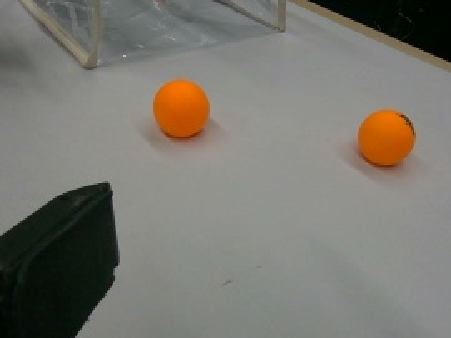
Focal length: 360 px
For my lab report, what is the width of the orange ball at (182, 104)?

Roughly 4cm.

